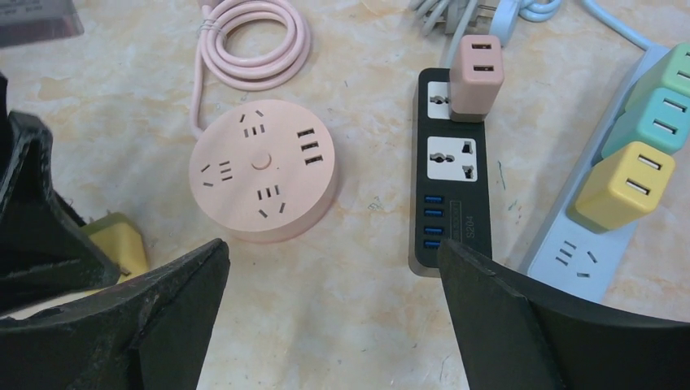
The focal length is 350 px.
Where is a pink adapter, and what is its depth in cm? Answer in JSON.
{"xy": [476, 77], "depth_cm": 21.6}
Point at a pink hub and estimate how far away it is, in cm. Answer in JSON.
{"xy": [261, 171], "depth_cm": 25.2}
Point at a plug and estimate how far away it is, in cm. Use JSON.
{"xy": [123, 244], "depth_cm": 23.7}
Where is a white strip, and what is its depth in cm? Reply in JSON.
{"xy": [569, 253], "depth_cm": 22.0}
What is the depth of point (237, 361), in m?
0.23
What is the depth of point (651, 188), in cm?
18.6
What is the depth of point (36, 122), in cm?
14.8
